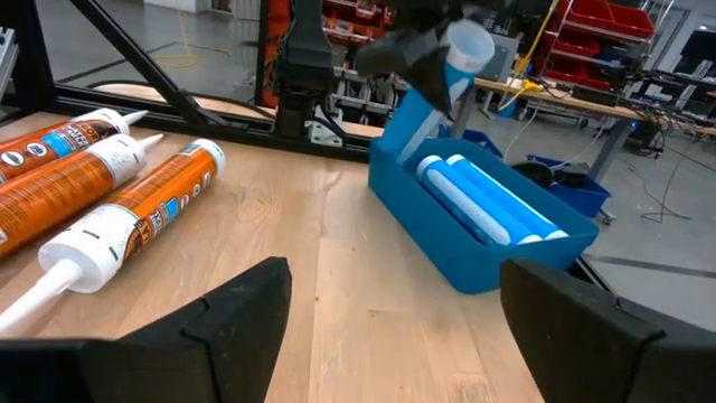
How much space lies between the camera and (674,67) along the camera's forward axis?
11.750 feet

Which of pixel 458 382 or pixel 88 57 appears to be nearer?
pixel 458 382

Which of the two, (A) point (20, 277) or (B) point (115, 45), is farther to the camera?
(B) point (115, 45)

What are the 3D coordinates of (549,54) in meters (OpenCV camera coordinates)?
(1.810, -1.429, 3.438)

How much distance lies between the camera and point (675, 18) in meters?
3.482

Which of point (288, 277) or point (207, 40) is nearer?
point (288, 277)

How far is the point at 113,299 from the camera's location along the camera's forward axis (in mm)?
281

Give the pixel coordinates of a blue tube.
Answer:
(423, 112)

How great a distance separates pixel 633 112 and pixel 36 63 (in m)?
2.660

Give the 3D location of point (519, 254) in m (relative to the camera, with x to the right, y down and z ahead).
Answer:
(0.154, 0.049, 0.351)

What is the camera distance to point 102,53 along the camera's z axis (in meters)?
2.923

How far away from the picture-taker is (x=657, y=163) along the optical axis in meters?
3.729

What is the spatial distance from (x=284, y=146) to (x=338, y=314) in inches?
12.98

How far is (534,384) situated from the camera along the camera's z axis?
28.5 cm

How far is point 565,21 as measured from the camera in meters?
3.338

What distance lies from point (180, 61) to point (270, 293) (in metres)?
3.578

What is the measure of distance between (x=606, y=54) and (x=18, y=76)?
13.793 feet

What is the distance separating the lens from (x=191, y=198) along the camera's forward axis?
1.255 ft
